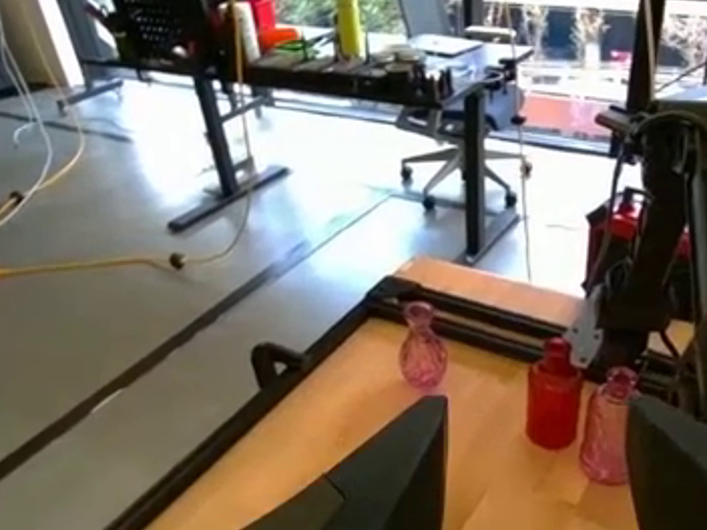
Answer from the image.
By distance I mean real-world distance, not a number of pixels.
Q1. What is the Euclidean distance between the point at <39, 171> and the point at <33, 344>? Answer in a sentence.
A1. Between the point at <39, 171> and the point at <33, 344>, the distance is 1.68 meters.

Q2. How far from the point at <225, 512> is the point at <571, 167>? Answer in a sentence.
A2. The Euclidean distance from the point at <571, 167> to the point at <225, 512> measures 3.04 meters.

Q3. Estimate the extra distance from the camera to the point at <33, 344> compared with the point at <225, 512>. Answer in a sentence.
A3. The additional distance from the camera to the point at <33, 344>, beyond the point at <225, 512>, is 1.86 meters.

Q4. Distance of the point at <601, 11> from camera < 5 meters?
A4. Yep.

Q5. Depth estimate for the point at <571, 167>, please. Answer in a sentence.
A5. From where the picture was taken, the point at <571, 167> is about 3.33 meters away.

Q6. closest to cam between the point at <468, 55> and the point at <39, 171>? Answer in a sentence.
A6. Comparing the point at <468, 55> with the point at <39, 171>, the nearer to the camera is the point at <468, 55>.

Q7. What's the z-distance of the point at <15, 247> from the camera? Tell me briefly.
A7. The depth of the point at <15, 247> is 3.19 meters.

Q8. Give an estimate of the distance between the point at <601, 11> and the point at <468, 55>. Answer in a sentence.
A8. The estimated distance from the point at <468, 55> to the point at <601, 11> is 1.26 meters.

